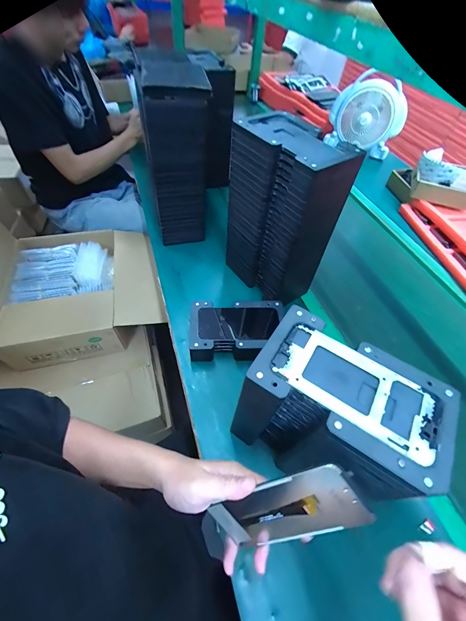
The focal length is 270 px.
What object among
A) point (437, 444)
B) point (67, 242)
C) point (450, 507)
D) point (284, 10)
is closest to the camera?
point (437, 444)

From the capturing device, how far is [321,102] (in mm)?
1251

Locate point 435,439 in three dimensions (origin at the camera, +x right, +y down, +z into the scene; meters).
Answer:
(0.181, 0.116, 0.245)

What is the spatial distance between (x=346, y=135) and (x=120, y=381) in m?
1.29

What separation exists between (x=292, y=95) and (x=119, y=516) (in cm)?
168.8

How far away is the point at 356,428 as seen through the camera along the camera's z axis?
246 mm

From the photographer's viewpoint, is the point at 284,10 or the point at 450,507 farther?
the point at 284,10

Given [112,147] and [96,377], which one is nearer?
[96,377]

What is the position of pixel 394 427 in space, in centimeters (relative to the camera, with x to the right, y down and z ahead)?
(14.9, 10.8, 25.3)

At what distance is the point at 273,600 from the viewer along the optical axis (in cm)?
34.8

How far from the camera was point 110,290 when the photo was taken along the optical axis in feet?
2.73

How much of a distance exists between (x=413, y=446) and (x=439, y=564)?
0.08 metres

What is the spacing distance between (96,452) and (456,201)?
1.11 m

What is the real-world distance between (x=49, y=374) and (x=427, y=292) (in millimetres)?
1047

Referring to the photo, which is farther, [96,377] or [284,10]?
[96,377]

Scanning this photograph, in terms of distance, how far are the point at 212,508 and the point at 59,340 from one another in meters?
0.62

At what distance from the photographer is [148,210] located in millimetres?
837

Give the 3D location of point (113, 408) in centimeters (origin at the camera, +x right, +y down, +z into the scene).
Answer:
(-33.3, 27.4, 75.6)

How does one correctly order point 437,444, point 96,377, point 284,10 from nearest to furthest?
point 437,444 → point 284,10 → point 96,377

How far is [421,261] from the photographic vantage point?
2.429 feet

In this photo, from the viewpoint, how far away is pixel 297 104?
4.268ft

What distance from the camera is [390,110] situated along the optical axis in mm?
1037

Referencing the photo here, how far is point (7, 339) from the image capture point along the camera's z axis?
690 mm
